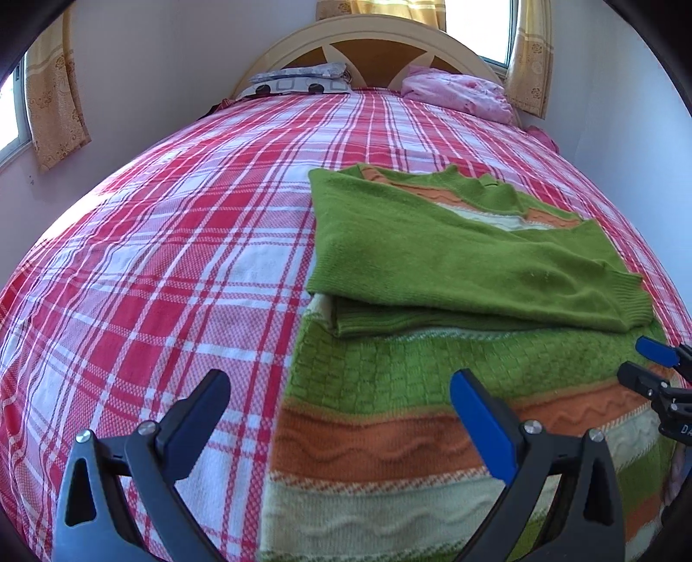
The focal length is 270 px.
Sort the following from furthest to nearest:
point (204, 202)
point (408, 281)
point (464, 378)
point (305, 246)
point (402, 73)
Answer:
1. point (402, 73)
2. point (204, 202)
3. point (305, 246)
4. point (408, 281)
5. point (464, 378)

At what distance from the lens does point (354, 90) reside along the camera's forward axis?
1.12 m

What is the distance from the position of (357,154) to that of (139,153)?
5.147 ft

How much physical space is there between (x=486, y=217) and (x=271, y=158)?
295 millimetres

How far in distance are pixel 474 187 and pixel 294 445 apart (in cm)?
31.8

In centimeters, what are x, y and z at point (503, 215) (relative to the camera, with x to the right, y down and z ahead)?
(18.3, -8.7, 24.2)

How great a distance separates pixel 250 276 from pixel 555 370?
0.713 feet

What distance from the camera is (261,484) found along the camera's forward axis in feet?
0.32

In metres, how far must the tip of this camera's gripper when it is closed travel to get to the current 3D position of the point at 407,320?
0.05

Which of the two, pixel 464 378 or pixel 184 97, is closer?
pixel 464 378

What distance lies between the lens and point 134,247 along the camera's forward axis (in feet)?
0.72

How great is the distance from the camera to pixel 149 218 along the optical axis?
255 mm

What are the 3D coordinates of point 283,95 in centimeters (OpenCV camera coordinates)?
(-26.6, -98.1, 101.3)

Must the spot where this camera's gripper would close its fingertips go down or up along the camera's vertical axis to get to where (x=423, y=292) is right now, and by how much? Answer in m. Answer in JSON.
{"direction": "up", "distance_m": 0.036}

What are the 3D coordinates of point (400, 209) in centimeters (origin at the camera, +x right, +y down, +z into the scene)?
(5.3, -7.3, 21.2)

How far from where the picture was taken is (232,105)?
92.2cm

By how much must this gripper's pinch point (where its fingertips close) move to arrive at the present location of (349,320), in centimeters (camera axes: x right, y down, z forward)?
(0.7, -2.1, 1.8)

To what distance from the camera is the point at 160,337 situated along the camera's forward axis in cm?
14.9

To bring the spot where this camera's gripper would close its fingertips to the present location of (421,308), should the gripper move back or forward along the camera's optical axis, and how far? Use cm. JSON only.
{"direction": "forward", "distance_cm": 2.0}

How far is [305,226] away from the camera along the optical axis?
0.23 meters

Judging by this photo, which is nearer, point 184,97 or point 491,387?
point 491,387

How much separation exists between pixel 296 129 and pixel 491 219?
42.3 cm

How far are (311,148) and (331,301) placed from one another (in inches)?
12.25

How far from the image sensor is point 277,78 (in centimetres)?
100.1

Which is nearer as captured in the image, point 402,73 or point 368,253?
point 368,253

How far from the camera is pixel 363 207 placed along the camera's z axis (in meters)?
0.20

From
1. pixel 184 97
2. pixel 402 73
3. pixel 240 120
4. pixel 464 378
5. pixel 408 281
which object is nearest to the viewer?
pixel 464 378
